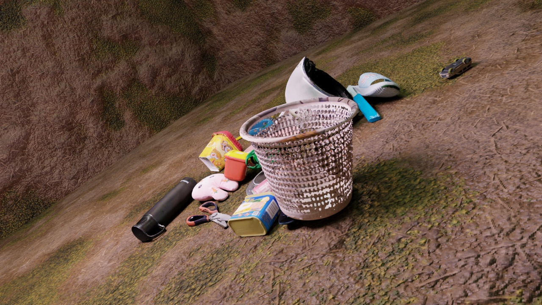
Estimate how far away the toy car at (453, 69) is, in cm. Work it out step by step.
Edge pixels: (442, 77), (470, 57)
Real size across the line of sight ≈ 9.6 cm
Size in pixels = √((470 − 442)² + (77 − 57)²) = 34 px
Focal length ≈ 390 px
Distance from the camera = focal length × real size / size in pixels = 390 × 9.6 / 34 = 110.1 cm
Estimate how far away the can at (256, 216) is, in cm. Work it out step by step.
Edge pixels: (232, 215), (278, 215)
Real size across the line of sight ≈ 10.2 cm
Size in pixels = 278 − 232 = 46 px
Distance from the camera = focal length × real size / size in pixels = 390 × 10.2 / 46 = 86.5 cm
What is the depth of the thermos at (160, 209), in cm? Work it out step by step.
Edge pixels: (138, 239), (195, 181)
Real size across the line of sight ≈ 25.0 cm
Size in pixels = √((195 − 138)² + (239 − 181)²) = 81 px
Distance from the camera = focal length × real size / size in pixels = 390 × 25.0 / 81 = 120.4 cm
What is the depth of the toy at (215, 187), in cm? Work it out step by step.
Edge pixels: (193, 187), (238, 187)
Real size across the line of sight ≈ 13.6 cm
Size in pixels = 238 − 193 = 45 px
Distance from the camera = focal length × real size / size in pixels = 390 × 13.6 / 45 = 117.9 cm
